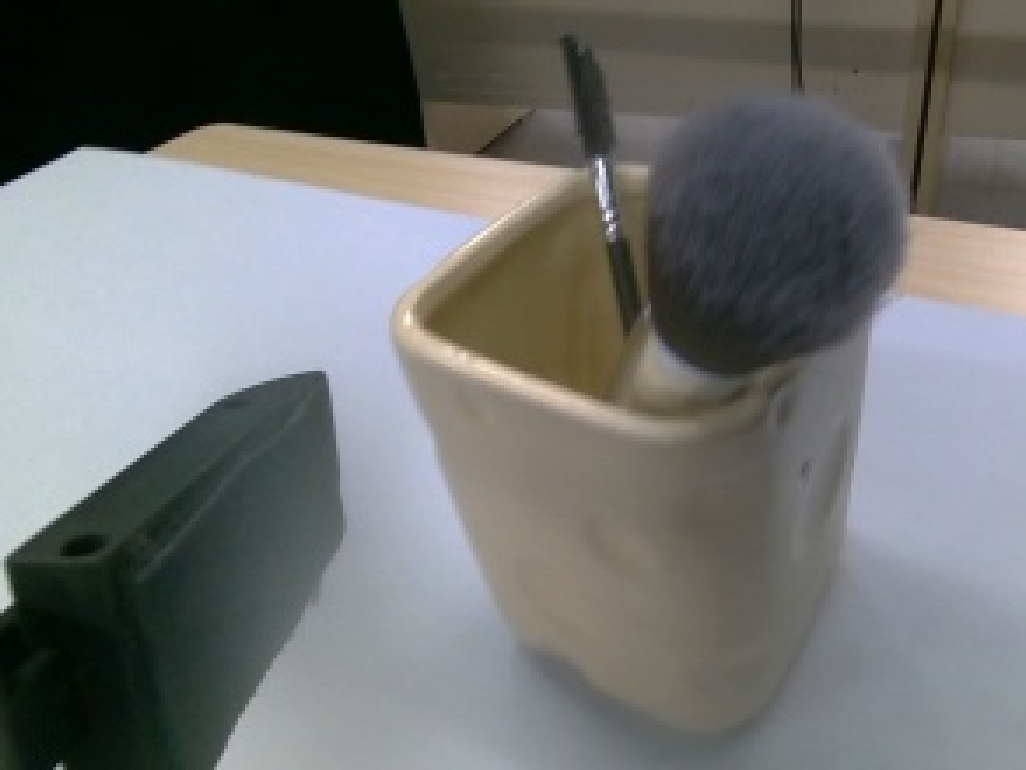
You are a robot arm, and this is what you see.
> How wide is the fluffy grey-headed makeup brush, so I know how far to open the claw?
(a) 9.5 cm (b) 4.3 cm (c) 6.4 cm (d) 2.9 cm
d
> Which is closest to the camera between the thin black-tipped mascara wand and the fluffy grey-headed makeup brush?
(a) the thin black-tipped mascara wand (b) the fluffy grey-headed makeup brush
b
